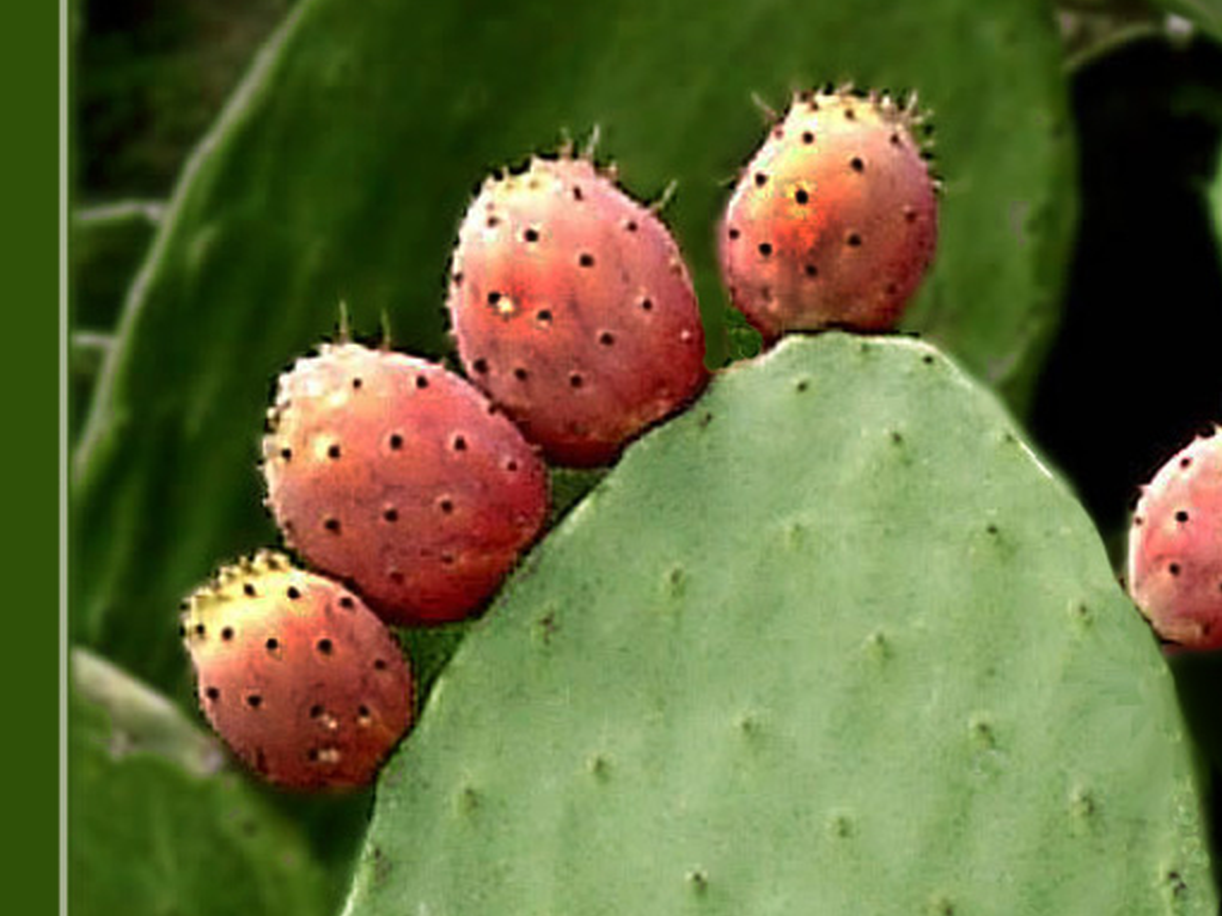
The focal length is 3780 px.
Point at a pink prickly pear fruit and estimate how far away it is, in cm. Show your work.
Pixel: (575, 309)
Opposite edges: (517, 173), (627, 443)
Apparent size = √((627 - 517)² + (443 - 173)²) = 292 px
Real size ≈ 6.5 cm
Distance = focal length × real size / apparent size = 3780 × 6.5 / 292 = 84.1 cm
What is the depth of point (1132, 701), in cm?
82.2
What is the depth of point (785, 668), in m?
0.836
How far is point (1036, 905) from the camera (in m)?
0.815
